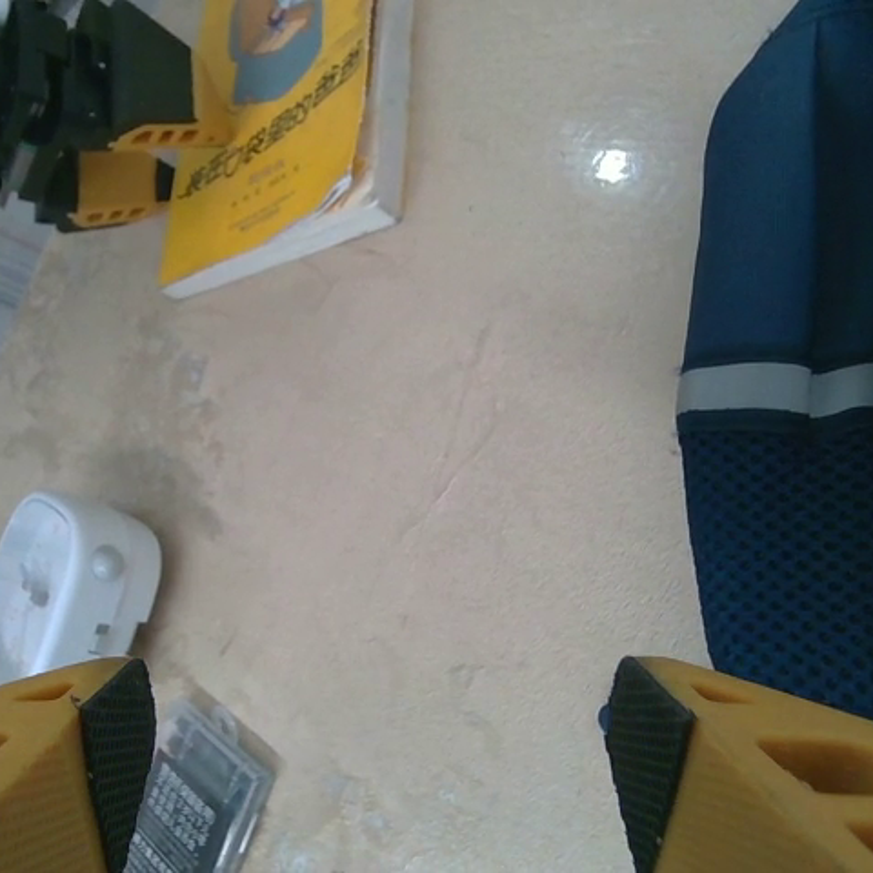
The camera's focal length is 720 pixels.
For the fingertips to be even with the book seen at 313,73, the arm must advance 29.3 centimetres.
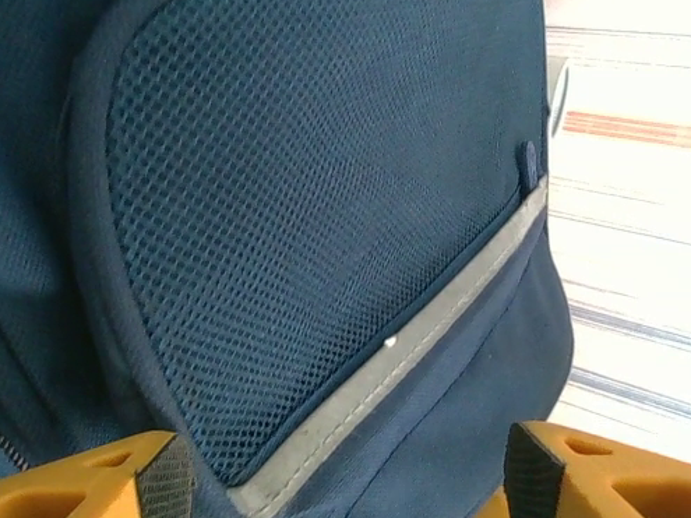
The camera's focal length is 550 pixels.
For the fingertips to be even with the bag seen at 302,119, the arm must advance 4.8 centimetres.
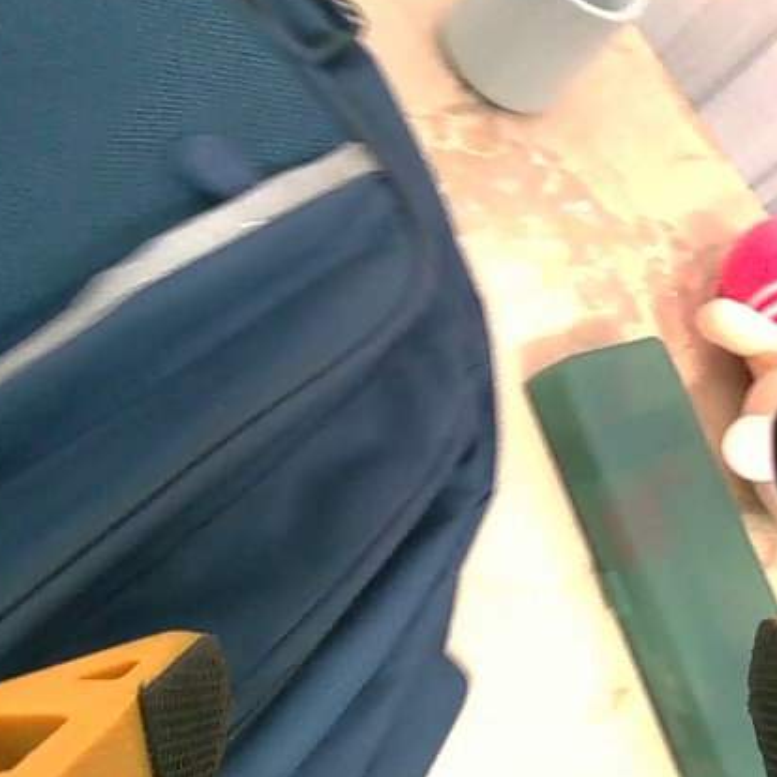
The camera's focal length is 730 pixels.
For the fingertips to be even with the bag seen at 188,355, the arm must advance 7.1 centimetres.
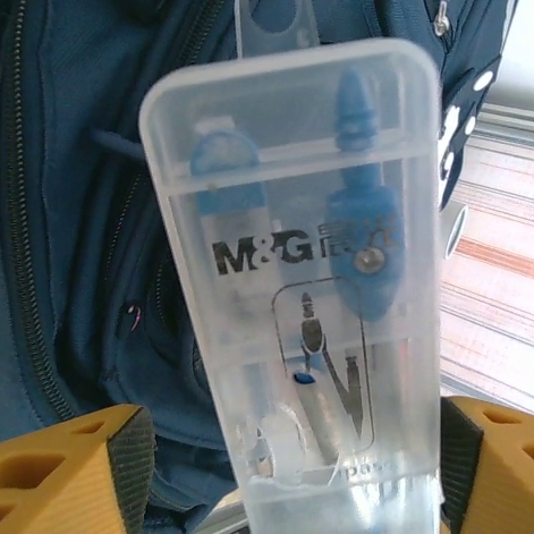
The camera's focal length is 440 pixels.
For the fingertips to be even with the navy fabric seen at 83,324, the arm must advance 5.4 centimetres.
